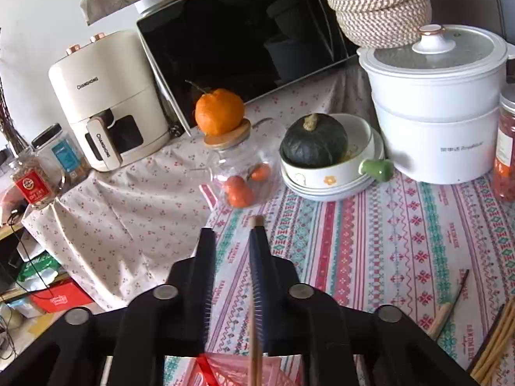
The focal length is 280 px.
(1) ok so the pink basket and the white pot at (448, 77), which one is further away from the camera in this shot
Tell me briefly.
Solution: Probably the white pot.
(2) I'm curious how wide the dark green squash is. Answer in a sentence.
Solution: It measures about 4in.
(3) If I'm looking through this camera, how far away is the dark green squash? Tell me briefly.
Solution: Somewhere near 16in.
